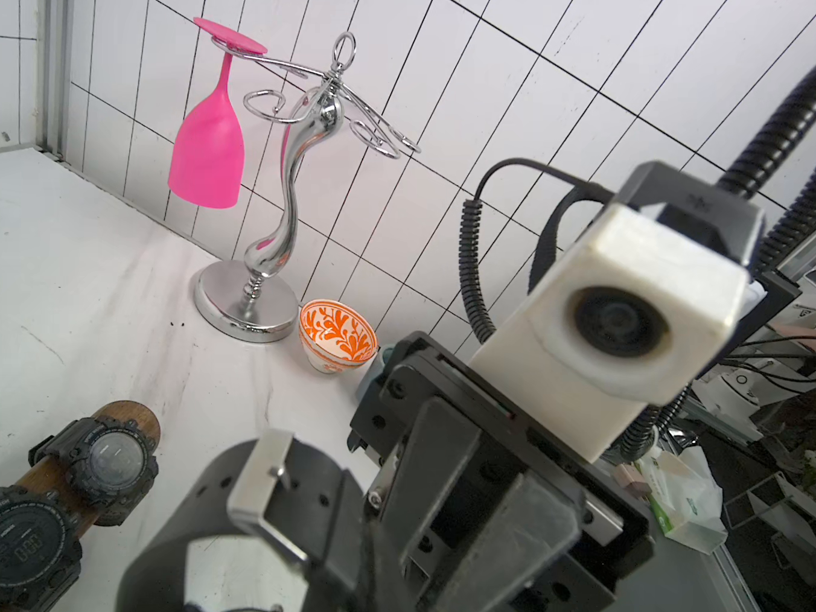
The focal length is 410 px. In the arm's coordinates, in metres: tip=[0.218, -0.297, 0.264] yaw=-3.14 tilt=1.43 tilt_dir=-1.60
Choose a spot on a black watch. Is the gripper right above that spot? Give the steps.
Black watch: pixel (102, 449)
Spot straight below the gripper: (350, 541)
Gap right in the image ≈ -0.144 m
Gap up in the image ≈ 0.135 m
Image right, in the arm's axes = (cos(yaw), sin(yaw)) = (cos(-3.14), sin(-3.14)) = (-1.000, -0.002)
Image up, in the arm's axes = (-sin(yaw), cos(yaw)) = (0.002, -1.000)
Move = gap right × image right + gap up × image up = -0.144 × (-1.000, -0.002) + 0.135 × (0.002, -1.000) = (0.144, -0.135) m
Goal = tip + move = (0.218, -0.297) + (0.144, -0.135) = (0.362, -0.432) m
Length of the move = √(0.144² + (-0.135)²) = 0.197 m
Lined up (within 0.02 m)? 0.197 ≥ 0.02, so no
